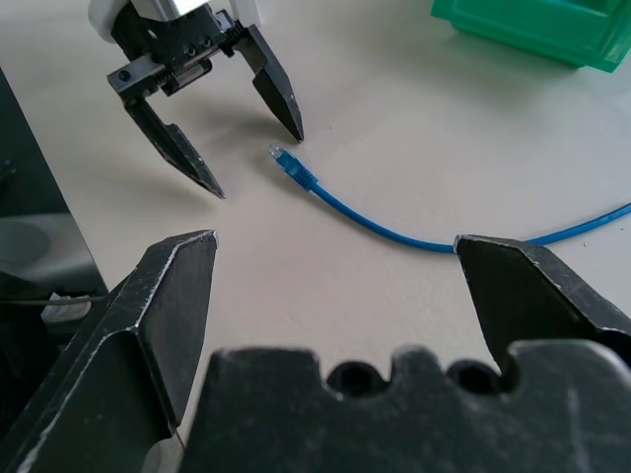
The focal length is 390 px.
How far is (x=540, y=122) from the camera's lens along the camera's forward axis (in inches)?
10.01

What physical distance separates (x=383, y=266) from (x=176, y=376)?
16.6cm

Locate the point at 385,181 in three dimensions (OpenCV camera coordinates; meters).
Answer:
(0.047, -0.034, 0.245)

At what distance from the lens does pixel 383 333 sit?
0.205 meters

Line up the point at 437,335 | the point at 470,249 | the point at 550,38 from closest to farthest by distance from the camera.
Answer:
the point at 470,249, the point at 437,335, the point at 550,38

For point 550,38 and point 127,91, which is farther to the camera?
point 550,38

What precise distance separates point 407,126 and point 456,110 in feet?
0.120

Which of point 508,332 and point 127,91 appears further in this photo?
point 127,91

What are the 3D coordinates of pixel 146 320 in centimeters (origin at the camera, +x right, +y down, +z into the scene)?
(-2.6, 1.3, 6.1)

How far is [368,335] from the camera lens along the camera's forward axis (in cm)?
20.6

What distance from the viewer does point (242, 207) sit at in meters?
0.242

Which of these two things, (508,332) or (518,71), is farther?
(518,71)

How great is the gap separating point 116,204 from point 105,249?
0.031 meters

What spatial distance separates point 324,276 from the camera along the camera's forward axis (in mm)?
221

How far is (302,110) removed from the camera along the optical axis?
0.274m

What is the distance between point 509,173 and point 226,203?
0.176 m

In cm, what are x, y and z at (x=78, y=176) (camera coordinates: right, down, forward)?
(-15.3, -3.9, 25.5)

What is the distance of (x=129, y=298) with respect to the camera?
0.210ft

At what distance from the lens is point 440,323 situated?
0.205 m

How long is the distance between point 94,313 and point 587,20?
0.297 metres

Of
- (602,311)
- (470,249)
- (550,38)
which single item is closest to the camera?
(602,311)

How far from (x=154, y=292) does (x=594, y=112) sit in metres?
0.298

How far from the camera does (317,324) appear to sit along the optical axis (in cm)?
21.0
